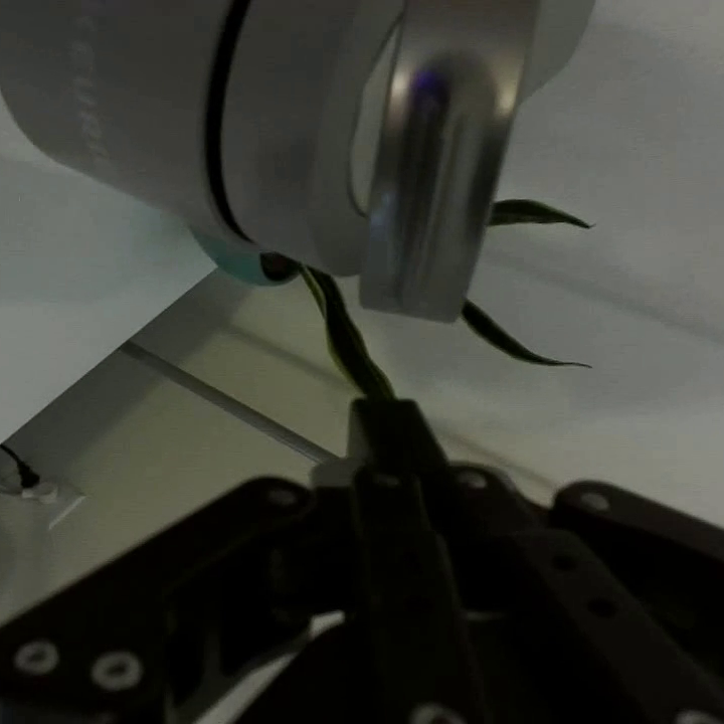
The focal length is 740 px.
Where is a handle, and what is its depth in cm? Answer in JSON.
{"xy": [462, 36], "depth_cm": 15.0}
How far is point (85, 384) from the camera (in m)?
1.35
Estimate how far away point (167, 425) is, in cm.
128.3
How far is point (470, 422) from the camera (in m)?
1.17
